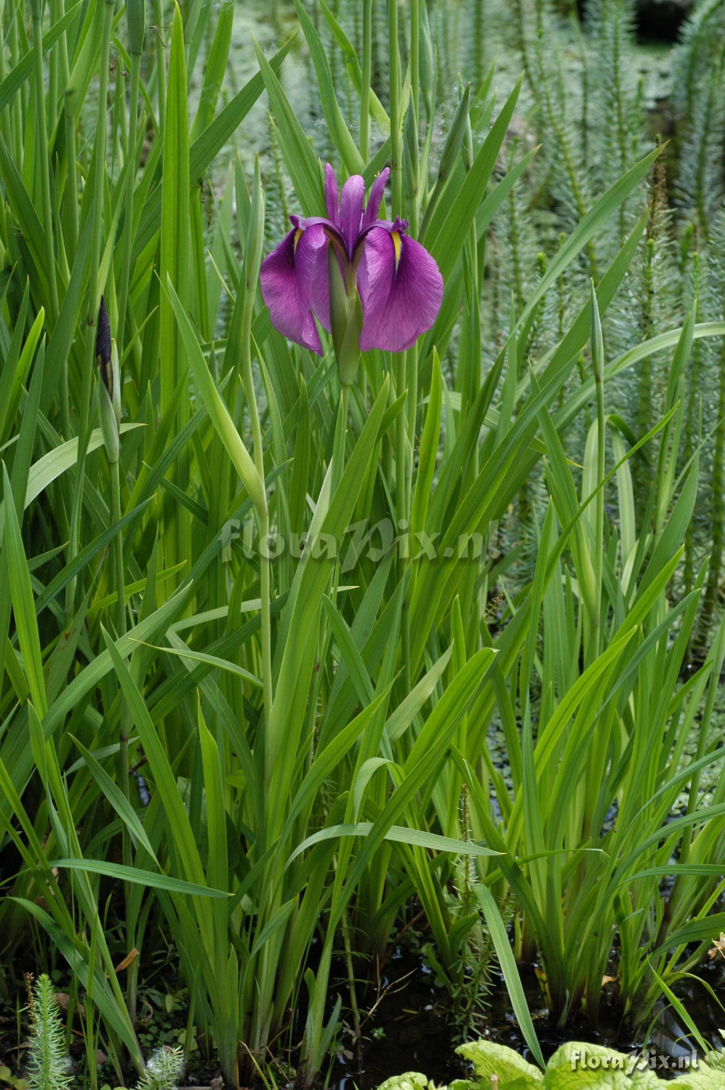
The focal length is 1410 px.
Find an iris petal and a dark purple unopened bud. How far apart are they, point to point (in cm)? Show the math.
Iris petal: at (294, 284), depth ≈ 96.1 cm
Dark purple unopened bud: at (104, 347), depth ≈ 94.6 cm
Difference across the image ≈ 13.4 cm
Depth difference = 96.1 − 94.6 = 1.5 cm
Straight-line distance = √(difference across the image² + depth difference²) = √(13.4² + 1.5²) = 13.5 cm
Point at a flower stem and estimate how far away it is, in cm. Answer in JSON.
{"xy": [261, 512], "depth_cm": 89.8}
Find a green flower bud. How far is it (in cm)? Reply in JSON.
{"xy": [254, 231], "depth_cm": 85.8}
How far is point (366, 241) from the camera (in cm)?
93.6
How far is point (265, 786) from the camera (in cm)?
98.5
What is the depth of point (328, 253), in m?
0.93
